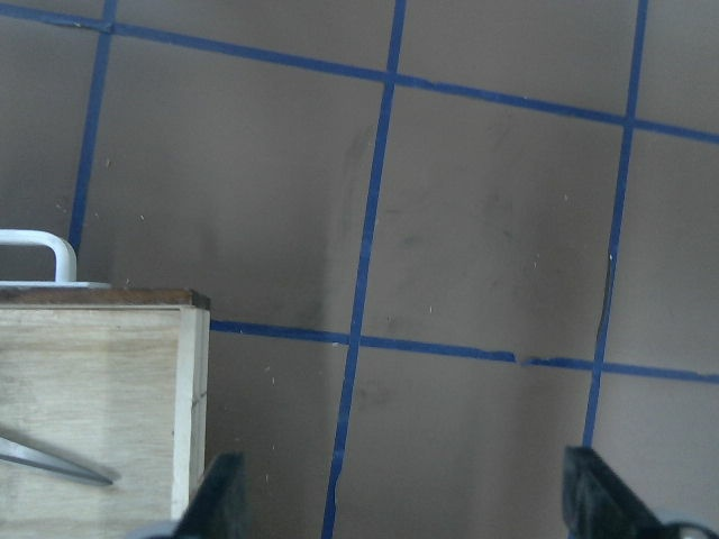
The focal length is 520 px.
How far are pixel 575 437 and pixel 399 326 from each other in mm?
206

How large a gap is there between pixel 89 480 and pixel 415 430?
0.268 metres

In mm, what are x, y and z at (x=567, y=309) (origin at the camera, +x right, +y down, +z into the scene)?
(196, 36, 495)

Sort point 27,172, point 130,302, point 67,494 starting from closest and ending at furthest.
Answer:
point 130,302 < point 67,494 < point 27,172

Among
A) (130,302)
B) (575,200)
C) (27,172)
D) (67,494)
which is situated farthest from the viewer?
(575,200)

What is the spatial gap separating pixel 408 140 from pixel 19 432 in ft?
1.198

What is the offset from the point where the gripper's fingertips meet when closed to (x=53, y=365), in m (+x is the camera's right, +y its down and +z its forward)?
(-0.206, 0.001, 0.168)

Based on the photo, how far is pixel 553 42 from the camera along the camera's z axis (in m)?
0.485

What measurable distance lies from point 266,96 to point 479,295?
0.853ft

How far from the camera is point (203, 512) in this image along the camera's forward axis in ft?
0.373

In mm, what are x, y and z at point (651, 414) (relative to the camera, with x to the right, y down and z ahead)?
(285, 141, 511)

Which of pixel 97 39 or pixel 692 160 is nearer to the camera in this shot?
pixel 97 39

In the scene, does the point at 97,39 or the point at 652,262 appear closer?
the point at 97,39

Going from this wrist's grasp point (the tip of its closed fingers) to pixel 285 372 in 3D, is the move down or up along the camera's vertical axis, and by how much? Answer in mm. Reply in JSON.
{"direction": "down", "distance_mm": 31}

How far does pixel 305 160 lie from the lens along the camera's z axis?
456 mm

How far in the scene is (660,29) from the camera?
1.640 feet

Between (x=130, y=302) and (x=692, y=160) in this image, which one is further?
(x=692, y=160)

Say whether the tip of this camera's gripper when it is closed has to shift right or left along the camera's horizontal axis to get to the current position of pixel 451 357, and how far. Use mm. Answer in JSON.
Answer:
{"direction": "right", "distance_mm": 71}

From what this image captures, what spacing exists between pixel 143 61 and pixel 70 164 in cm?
10.5

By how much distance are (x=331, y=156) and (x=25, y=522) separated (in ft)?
1.127

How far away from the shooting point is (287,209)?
0.455m

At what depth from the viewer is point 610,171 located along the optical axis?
0.497 meters

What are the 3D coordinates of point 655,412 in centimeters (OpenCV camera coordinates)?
(29.0, 13.9, 51.2)

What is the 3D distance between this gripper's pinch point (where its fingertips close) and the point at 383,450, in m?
0.331

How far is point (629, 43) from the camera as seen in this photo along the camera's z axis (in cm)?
49.6

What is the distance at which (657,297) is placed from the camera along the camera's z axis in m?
0.508

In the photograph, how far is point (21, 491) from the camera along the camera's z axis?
0.319 meters
